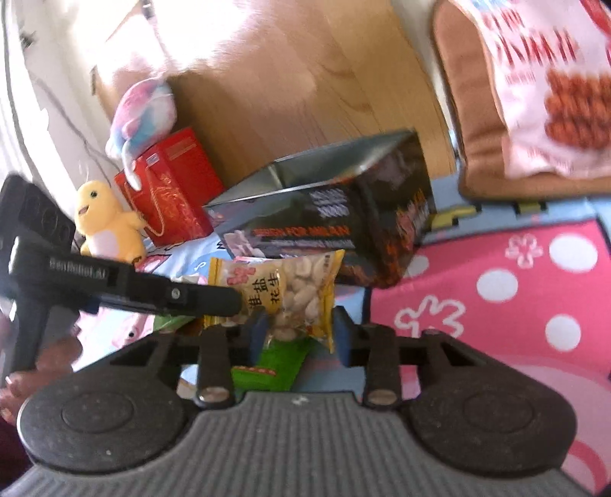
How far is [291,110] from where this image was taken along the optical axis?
0.40m

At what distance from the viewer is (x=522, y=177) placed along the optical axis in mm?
208

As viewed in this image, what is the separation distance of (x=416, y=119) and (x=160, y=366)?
15.19 inches

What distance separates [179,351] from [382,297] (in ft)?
0.46

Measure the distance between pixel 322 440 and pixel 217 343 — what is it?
48mm

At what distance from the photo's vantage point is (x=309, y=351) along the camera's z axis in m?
0.17

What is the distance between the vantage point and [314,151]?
311 millimetres

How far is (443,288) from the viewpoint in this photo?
0.16 meters

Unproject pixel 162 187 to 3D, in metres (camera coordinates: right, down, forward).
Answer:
(-0.245, -0.106, 0.471)

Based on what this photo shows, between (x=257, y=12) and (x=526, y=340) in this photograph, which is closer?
(x=526, y=340)

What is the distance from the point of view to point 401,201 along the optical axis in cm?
19.2

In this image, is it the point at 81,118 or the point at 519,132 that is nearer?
the point at 519,132

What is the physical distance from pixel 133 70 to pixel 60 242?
1.738 feet

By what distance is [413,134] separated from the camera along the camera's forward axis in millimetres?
210

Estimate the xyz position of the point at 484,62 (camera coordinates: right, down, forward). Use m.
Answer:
(0.215, -0.210, 0.222)

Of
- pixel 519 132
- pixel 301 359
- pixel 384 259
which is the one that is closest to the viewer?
pixel 301 359

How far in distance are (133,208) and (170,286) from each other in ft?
1.77

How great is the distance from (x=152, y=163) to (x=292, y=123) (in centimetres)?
25.5

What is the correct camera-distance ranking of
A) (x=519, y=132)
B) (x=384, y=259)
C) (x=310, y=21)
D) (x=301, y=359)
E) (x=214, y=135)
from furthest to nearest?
1. (x=214, y=135)
2. (x=310, y=21)
3. (x=519, y=132)
4. (x=384, y=259)
5. (x=301, y=359)

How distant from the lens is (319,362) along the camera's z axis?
16.0cm

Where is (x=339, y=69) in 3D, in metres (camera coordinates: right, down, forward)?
(0.056, -0.232, 0.323)

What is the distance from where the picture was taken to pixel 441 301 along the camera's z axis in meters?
0.16

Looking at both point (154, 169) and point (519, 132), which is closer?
point (519, 132)
